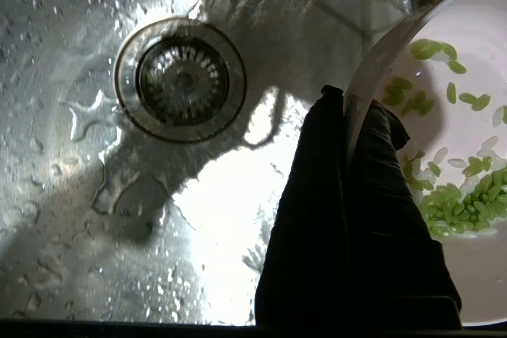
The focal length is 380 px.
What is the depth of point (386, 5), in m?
0.371
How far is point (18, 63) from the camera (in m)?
0.313
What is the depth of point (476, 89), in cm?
16.5
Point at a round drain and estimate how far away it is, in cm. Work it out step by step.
Pixel: (180, 73)
Edges: (115, 80), (245, 80)
Size in the image = 245 − 115 = 130 px
Physical size ≈ 11.5 cm
Distance = focal length × physical size ÷ size in the image = 380 × 11.5 ÷ 130 = 33.6 cm
